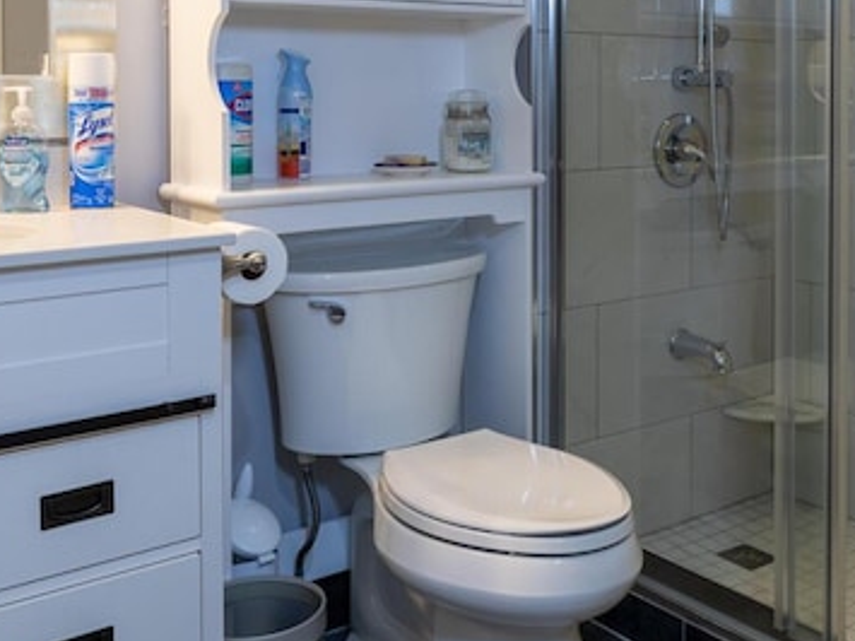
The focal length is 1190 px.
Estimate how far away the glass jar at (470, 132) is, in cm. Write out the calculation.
Opposite edges: (466, 92), (468, 173)
True size ≈ 16.1 cm
Size in pixels = √((468 - 466)² + (173 - 92)²) = 81 px
Depth = focal length · true size / size in pixels = 1190 · 16.1 / 81 = 236.5 cm
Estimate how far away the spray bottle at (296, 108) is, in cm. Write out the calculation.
Opposite edges: (294, 52), (294, 181)
True size ≈ 23.4 cm
Size in pixels = 181 - 52 = 129 px
Depth = focal length · true size / size in pixels = 1190 · 23.4 / 129 = 215.9 cm
